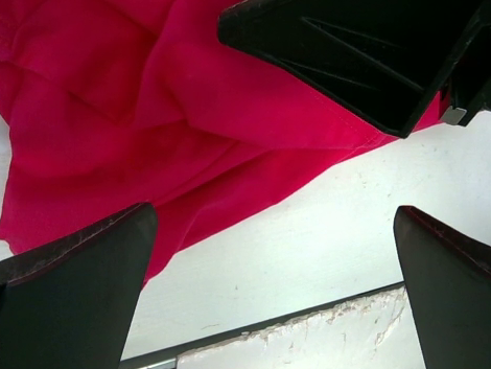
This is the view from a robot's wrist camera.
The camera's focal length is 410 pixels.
How much reach is still needed along the approach axis to get level with the cloth @ [90, 6] (cm)? Digits only.
8.8
Is the gripper to the left of the cloth @ [90, 6] in the image?
no
